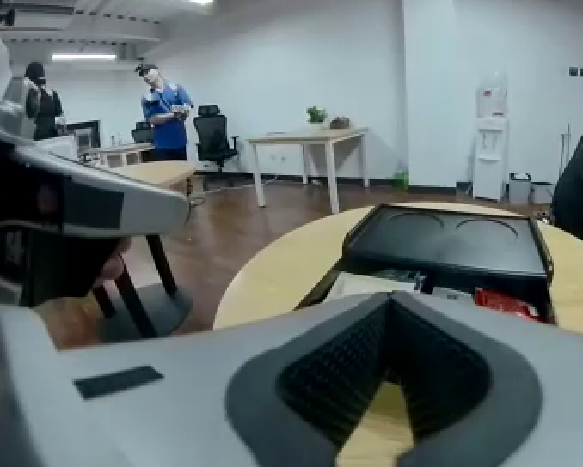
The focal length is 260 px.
Prompt: Can you tell how far the box at pixel (453, 241) is from the camera, in meters? Digits only. Write missing for anything that's not in the picture.
Response: 0.28

Prompt: At what distance from the camera does the point at (563, 18) appear, in meters? Digits only.
Response: 0.93

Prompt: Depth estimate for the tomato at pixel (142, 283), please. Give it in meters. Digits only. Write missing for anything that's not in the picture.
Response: missing

